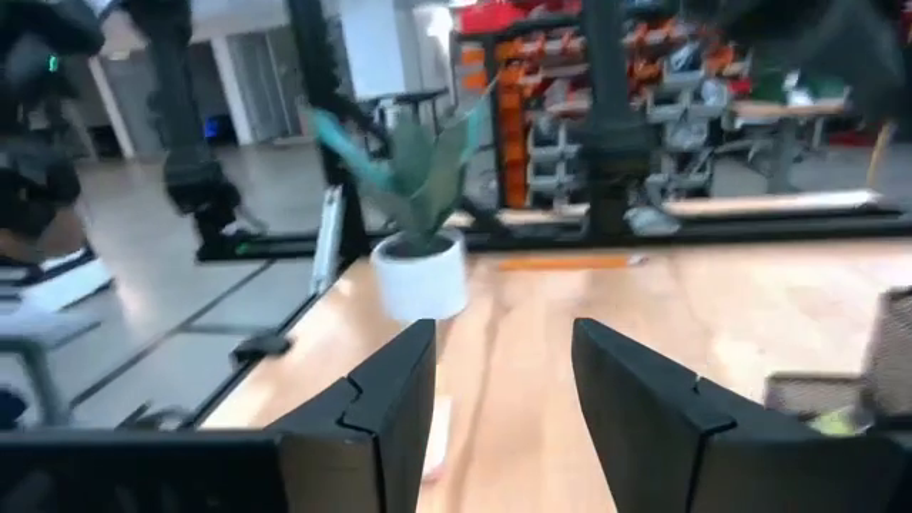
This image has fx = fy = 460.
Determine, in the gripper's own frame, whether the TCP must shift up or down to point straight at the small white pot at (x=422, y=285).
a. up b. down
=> b
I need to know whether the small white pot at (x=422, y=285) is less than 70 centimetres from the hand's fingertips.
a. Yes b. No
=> a
